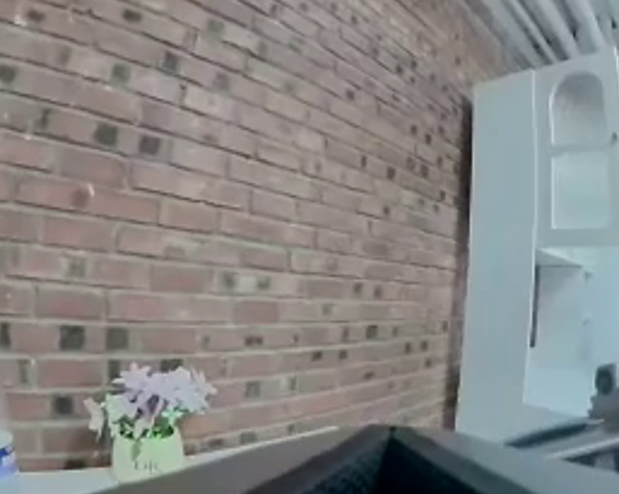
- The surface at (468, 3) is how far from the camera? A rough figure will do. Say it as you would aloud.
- One thousand three hundred ninety-six millimetres.
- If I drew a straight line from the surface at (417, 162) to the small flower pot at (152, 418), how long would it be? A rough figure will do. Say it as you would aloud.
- One thousand five millimetres.
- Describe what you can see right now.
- I see a brick wall with a pot of pale purple flowers in front of it at the lower left, a tall white cabinet on the right, and a dark shape at the bottom edge that may be part of my gripper.
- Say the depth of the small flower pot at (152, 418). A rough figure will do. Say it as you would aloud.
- Five hundred forty-seven millimetres.
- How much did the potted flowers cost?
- I can't tell from the photo what the flowers cost.
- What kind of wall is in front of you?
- It's a wall of reddish bricks, some of them with dark patches.
